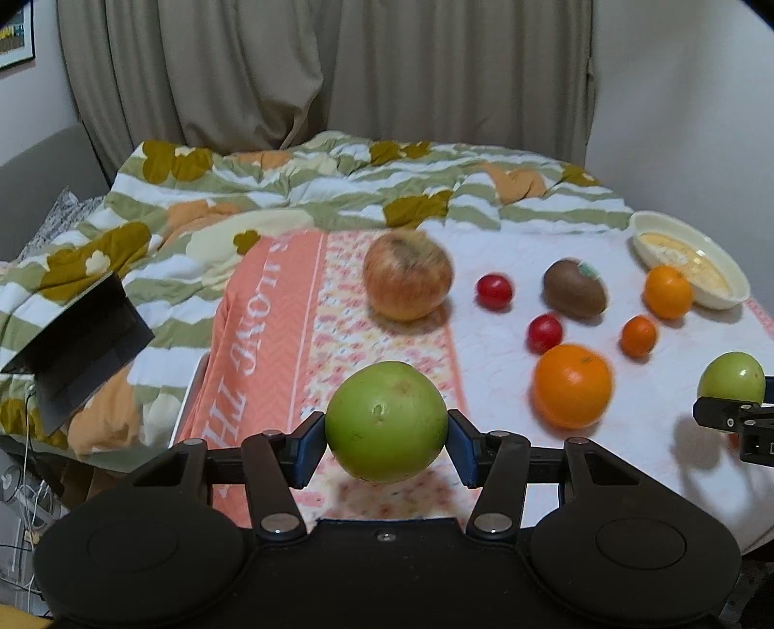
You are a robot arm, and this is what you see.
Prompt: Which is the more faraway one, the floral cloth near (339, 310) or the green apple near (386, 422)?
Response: In this photo, of the floral cloth near (339, 310) and the green apple near (386, 422), the more distant one is the floral cloth.

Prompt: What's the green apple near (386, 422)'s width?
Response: The green apple near (386, 422) measures 4.8 centimeters across.

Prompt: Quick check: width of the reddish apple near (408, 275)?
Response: The estimated width of the reddish apple near (408, 275) is 7.0 centimeters.

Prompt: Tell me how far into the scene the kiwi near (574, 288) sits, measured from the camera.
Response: The distance from the camera to the kiwi near (574, 288) comes out to 27.9 centimeters.

